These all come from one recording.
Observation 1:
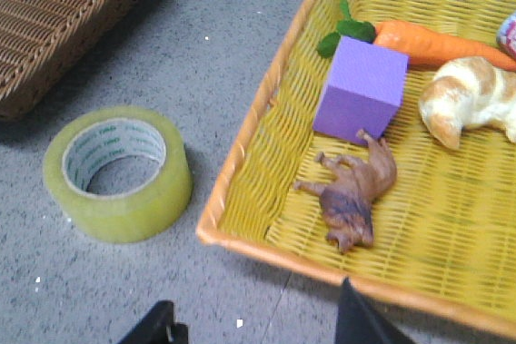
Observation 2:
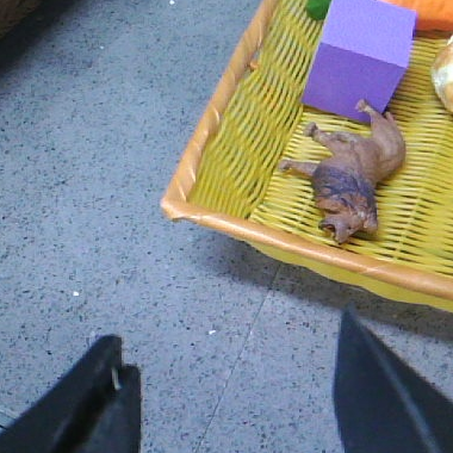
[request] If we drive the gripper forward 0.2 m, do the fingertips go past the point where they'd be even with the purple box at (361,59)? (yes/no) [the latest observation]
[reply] No.
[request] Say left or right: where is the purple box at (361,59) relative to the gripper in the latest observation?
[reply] Right.
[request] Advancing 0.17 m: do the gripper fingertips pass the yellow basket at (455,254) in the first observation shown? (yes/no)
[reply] No.
